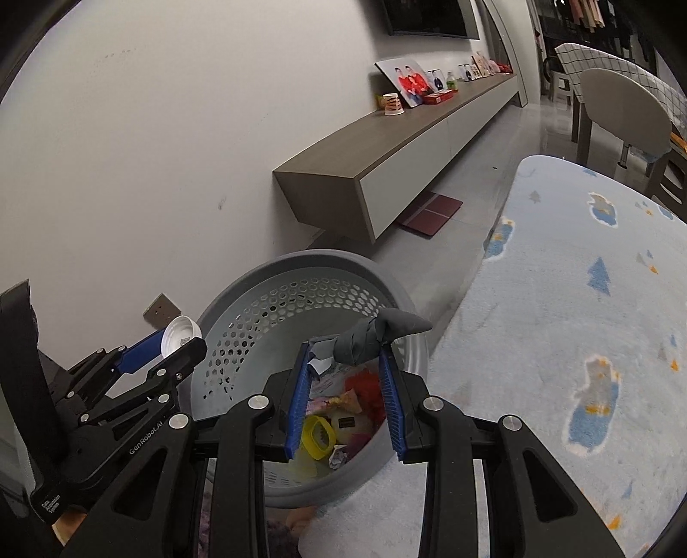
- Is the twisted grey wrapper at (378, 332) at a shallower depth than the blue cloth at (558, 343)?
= Yes
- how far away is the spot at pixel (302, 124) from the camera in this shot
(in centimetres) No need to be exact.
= 71
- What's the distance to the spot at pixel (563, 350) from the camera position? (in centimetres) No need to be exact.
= 17
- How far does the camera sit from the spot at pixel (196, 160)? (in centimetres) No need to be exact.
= 53
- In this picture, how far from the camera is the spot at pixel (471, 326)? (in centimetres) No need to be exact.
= 21
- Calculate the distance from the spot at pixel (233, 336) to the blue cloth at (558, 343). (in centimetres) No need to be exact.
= 37
